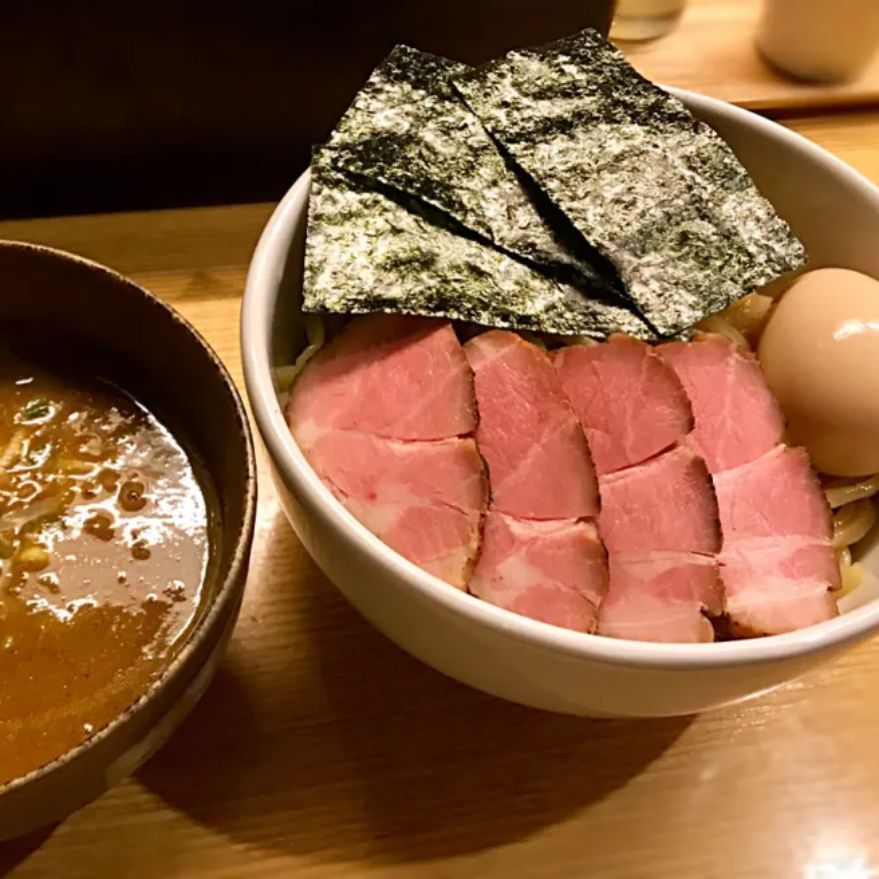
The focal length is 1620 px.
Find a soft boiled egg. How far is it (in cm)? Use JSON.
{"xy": [850, 373], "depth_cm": 40.8}
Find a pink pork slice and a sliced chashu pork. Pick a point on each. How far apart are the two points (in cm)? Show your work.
Pink pork slice: at (529, 432), depth: about 40.1 cm
Sliced chashu pork: at (646, 492), depth: about 39.8 cm
Offset in the image plane: about 3.2 cm
Depth offset = 40.1 - 39.8 = 0.3 cm
Straight-line distance = sqrt(offset in the image plane^2 + depth offset^2) = sqrt(3.2^2 + 0.3^2) = 3.2 cm
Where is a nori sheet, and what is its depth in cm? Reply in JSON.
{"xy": [634, 177], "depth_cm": 43.8}
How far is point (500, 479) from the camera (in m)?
0.399
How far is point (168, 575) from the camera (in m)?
0.397
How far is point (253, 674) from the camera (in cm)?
42.1
